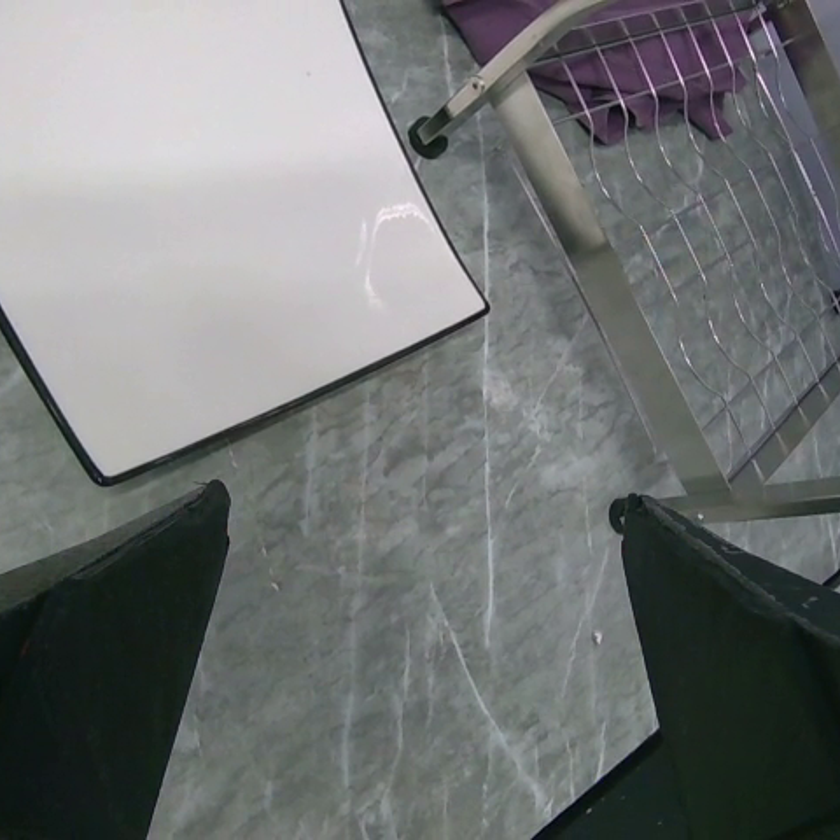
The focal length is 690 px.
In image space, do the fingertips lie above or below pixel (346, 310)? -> Below
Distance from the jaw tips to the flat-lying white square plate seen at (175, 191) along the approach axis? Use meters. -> 0.193 meters
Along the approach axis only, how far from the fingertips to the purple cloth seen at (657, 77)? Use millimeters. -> 414 millimeters
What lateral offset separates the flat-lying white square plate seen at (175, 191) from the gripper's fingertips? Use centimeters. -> 12.0 centimeters to the left
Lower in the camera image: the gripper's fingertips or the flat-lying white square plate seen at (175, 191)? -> The gripper's fingertips
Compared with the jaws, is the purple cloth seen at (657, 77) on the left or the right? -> Right
